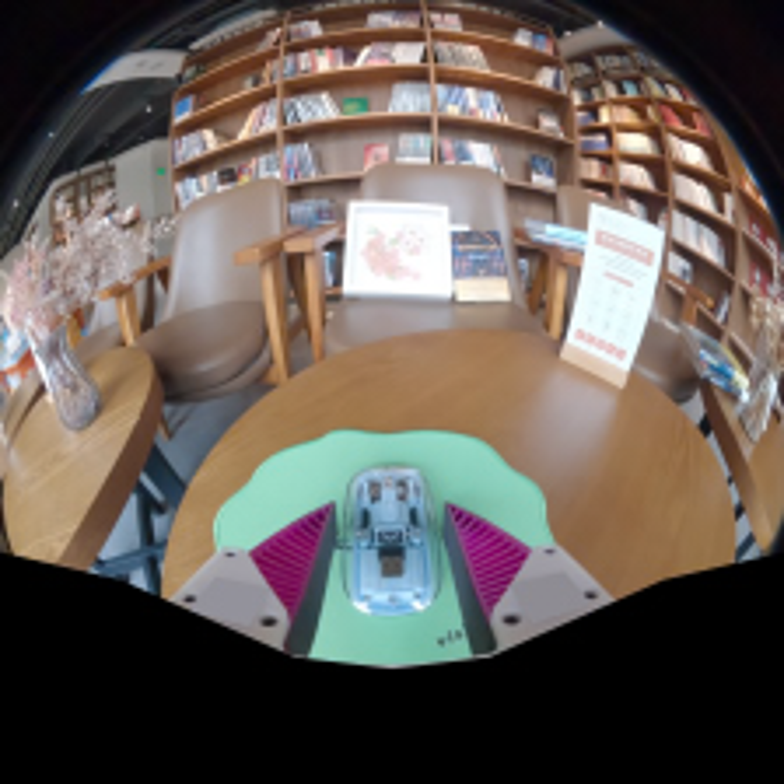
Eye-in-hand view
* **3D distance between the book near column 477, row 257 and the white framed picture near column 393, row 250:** 0.237 meters
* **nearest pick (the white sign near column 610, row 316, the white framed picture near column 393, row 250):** the white sign
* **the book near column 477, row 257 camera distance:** 0.783 meters
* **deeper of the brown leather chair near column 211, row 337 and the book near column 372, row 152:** the book
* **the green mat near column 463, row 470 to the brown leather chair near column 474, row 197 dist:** 0.868 meters
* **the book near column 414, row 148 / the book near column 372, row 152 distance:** 0.352 meters
